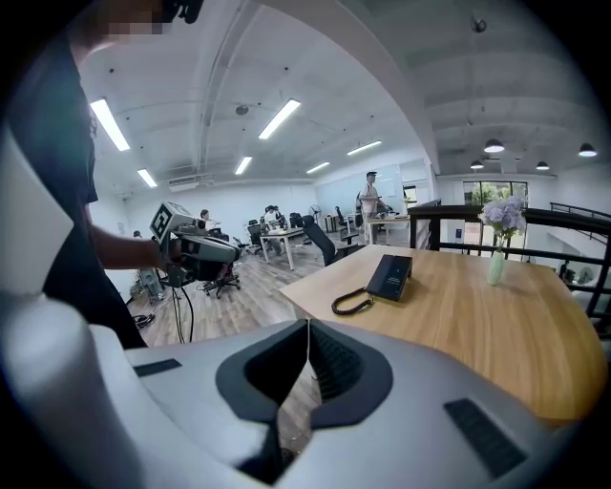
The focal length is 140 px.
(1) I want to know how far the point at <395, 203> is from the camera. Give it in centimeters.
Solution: About 438.7 centimeters.
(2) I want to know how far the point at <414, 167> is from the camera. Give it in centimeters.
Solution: About 377.5 centimeters.
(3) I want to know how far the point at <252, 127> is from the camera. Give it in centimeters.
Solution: About 283.3 centimeters.
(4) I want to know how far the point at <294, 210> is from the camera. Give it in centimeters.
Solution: About 579.9 centimeters.
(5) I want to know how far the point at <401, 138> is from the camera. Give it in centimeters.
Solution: About 355.4 centimeters.
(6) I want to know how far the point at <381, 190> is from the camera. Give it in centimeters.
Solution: About 457.1 centimeters.
